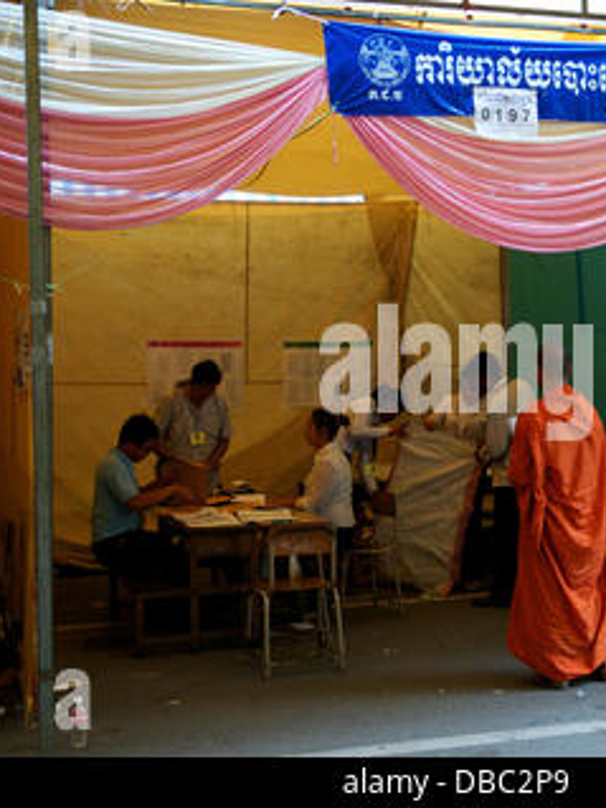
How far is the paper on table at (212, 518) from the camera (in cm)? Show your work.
Endpoints: (175, 517), (238, 517)
Physical span ≈ 36.0 cm
Span in pixels = 238 - 175 = 63 px
Focal length ≈ 1080 px
Distance from the camera = focal length × physical span / span in pixels = 1080 × 36.0 / 63 = 617.1 cm
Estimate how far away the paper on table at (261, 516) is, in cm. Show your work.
Endpoints: (237, 515), (294, 515)
Physical span ≈ 32.8 cm
Span in pixels = 294 - 237 = 57 px
Distance from the camera = focal length × physical span / span in pixels = 1080 × 32.8 / 57 = 621.5 cm
